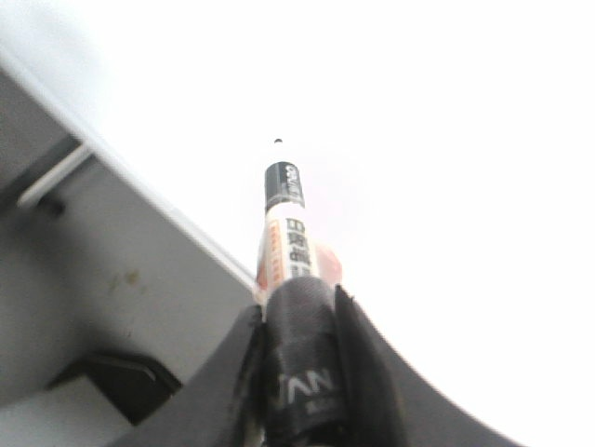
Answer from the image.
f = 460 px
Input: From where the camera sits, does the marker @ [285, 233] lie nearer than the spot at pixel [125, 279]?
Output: Yep.
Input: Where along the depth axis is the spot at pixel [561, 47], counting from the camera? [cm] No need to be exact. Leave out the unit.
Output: 25
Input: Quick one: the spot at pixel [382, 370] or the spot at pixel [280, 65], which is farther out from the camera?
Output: spot at pixel [280, 65]
